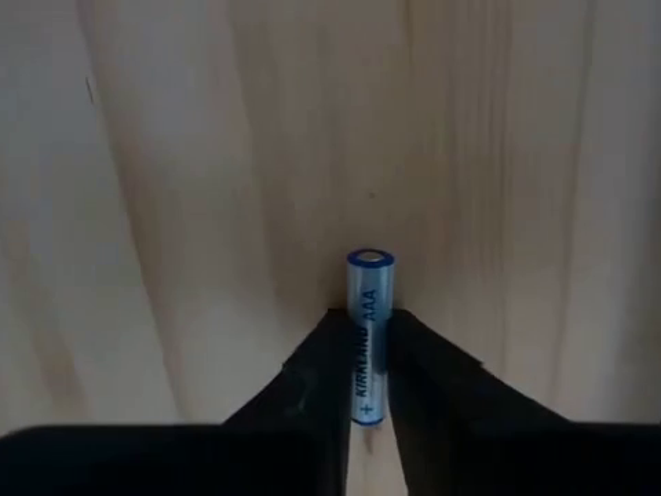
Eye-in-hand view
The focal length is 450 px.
Q: Kindly provide the distance between the blue battery at (371, 310) and the spot at (485, 135).
[A] 0.022 meters
[B] 0.012 meters
[C] 0.042 meters
A: C
Q: depth from camera for the bench at (153, 207)
[A] 0.041 meters
[B] 0.088 meters
[C] 0.190 meters
A: B
Q: What's the distance between the spot at (281, 298) and the bench at (153, 207)?
[A] 0.047 meters
[B] 0.032 meters
[C] 0.022 meters
A: B
Q: Let me know the depth of the spot at (537, 279).
[A] 0.100 meters
[B] 0.196 meters
A: A
Q: Is the spot at (95, 121) out past 0.1 meters from the camera?
[A] Yes
[B] No
A: B
Q: Report the depth value at the blue battery at (371, 310).
[A] 0.055 meters
[B] 0.032 meters
[C] 0.019 meters
[D] 0.094 meters
A: D
Q: Depth estimate for the spot at (371, 31), please.
[A] 0.079 meters
[B] 0.126 meters
[C] 0.050 meters
A: A
Q: The spot at (134, 364) is how far from the camera?
[A] 0.219 meters
[B] 0.475 meters
[C] 0.101 meters
[D] 1.029 meters
A: C
